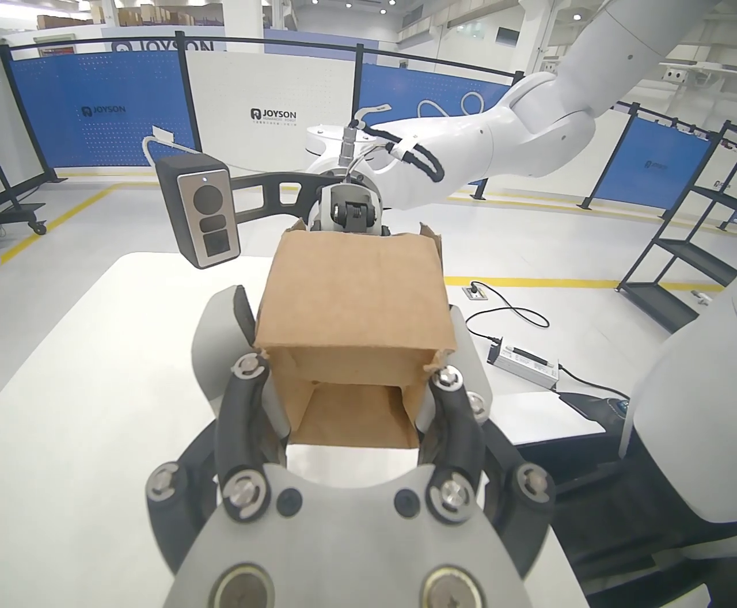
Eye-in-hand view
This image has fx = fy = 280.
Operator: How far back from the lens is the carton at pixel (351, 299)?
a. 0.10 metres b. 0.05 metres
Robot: a
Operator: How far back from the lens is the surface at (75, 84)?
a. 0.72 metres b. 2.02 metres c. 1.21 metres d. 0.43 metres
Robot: b
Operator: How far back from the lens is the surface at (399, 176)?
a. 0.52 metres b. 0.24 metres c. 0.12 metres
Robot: b
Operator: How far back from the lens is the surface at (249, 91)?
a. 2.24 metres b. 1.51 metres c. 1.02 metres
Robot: a
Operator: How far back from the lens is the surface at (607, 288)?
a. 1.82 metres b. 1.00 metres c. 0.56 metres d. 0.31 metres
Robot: a
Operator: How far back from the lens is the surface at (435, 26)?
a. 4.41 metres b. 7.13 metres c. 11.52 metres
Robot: a
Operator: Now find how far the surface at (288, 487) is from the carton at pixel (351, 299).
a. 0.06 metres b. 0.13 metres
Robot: a
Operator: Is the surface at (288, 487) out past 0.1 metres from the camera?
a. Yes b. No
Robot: b
